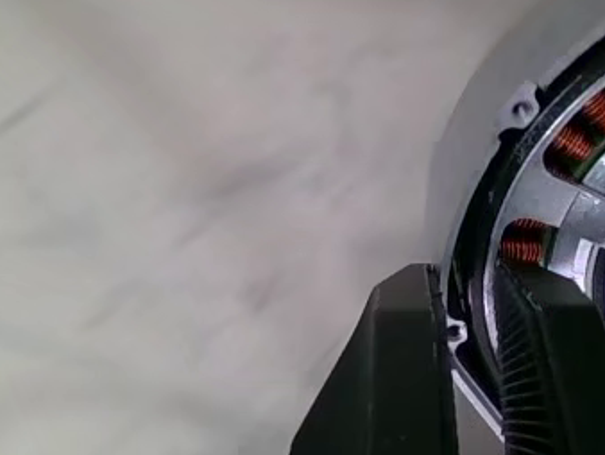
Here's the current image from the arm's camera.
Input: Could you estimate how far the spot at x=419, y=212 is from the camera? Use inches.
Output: The camera is 5.3 inches from the spot at x=419, y=212.
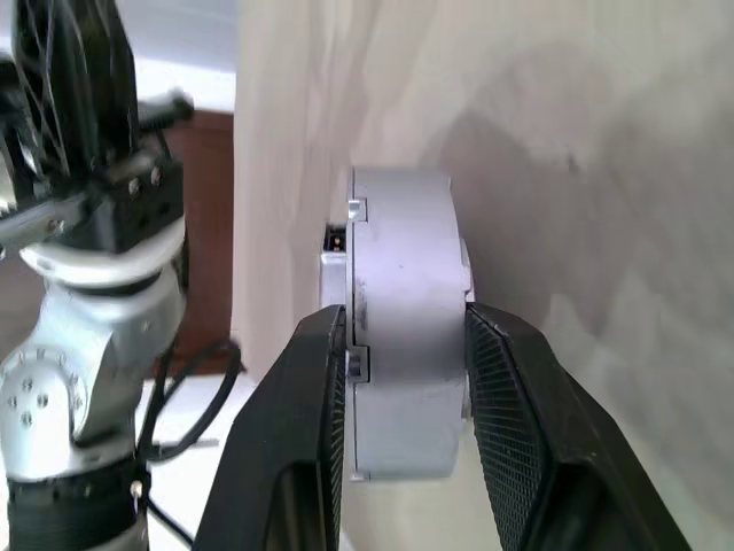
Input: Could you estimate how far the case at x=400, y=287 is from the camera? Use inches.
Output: The camera is 3.7 inches from the case at x=400, y=287.
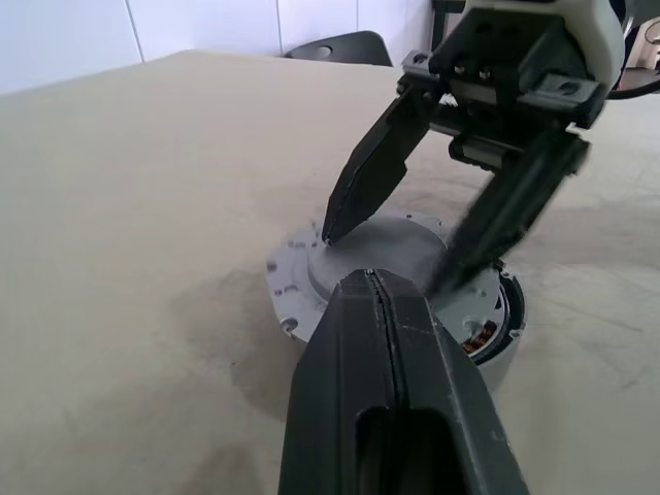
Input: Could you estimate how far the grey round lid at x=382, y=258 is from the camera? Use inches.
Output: The camera is 6.1 inches from the grey round lid at x=382, y=258.
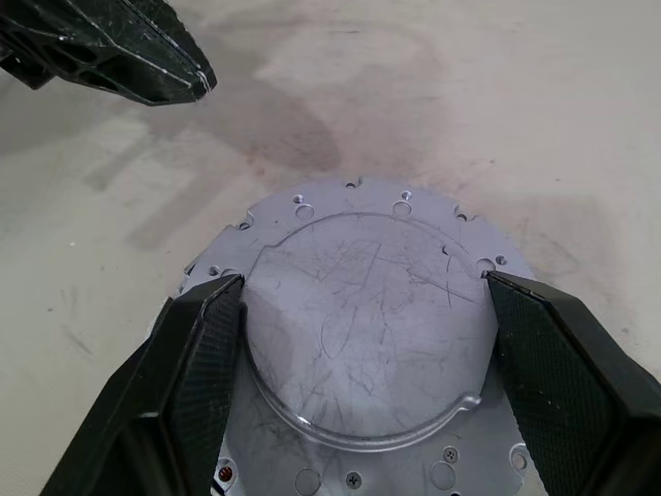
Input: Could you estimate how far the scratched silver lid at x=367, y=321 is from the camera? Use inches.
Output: The camera is 3.7 inches from the scratched silver lid at x=367, y=321.
